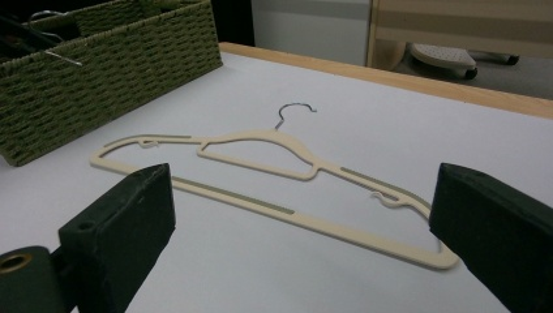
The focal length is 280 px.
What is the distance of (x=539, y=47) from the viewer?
43.29 inches

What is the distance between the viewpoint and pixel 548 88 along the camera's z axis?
1508mm

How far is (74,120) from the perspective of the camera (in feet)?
1.313

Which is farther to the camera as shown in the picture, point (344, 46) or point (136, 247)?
point (344, 46)

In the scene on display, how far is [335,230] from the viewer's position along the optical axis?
9.68 inches

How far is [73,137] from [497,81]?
2.005 meters

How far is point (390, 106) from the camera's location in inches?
15.50

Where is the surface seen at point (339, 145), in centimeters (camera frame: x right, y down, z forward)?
(7.6, -1.3, 33.8)

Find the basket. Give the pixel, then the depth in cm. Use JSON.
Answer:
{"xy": [98, 78], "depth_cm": 40.7}

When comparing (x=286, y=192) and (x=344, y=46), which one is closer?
(x=286, y=192)

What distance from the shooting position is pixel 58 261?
0.057 metres

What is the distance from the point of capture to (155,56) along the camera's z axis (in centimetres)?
46.2

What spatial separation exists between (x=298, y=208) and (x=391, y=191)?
9.2cm

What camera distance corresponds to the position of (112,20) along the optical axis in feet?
2.006

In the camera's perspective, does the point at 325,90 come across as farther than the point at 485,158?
Yes

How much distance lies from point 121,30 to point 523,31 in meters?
1.412

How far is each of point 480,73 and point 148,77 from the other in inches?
75.99

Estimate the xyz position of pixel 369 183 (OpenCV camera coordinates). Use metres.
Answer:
(0.094, 0.027, 0.284)
